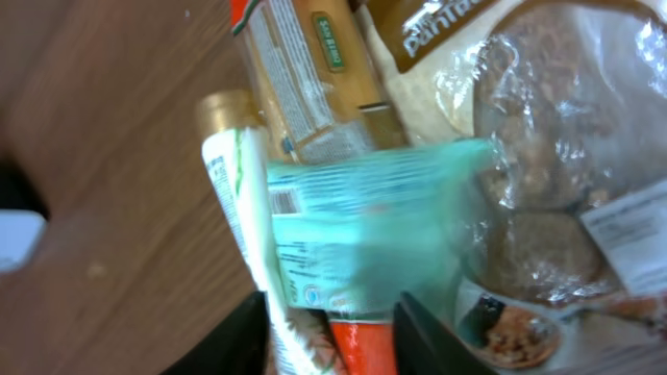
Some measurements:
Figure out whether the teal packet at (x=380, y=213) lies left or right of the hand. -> Right
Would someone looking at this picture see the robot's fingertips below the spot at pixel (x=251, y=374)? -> No
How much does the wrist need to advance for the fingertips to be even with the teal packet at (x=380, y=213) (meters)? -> 0.063 metres
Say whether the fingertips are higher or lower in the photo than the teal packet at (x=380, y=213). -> Lower
